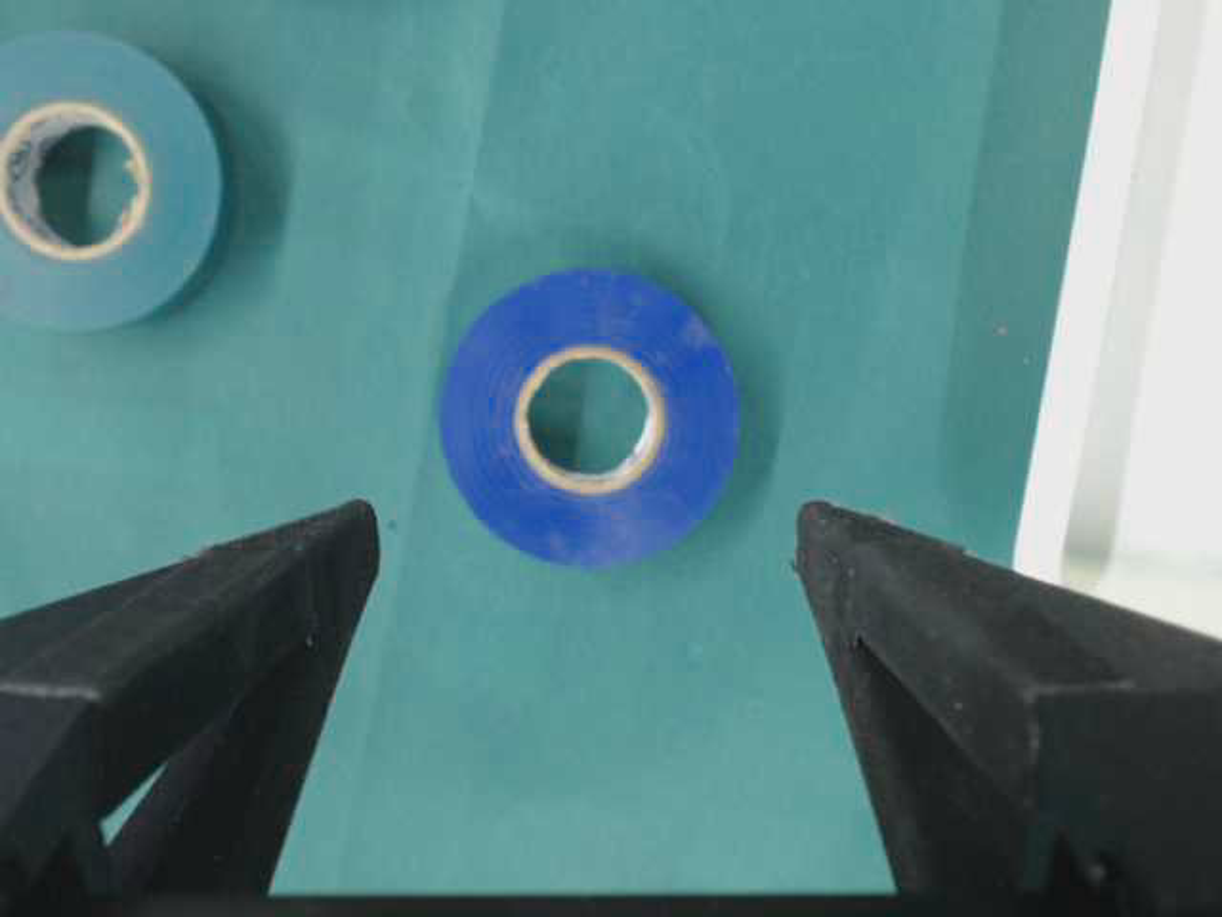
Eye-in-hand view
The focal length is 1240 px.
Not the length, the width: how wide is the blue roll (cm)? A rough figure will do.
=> 7
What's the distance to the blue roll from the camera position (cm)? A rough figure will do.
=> 31
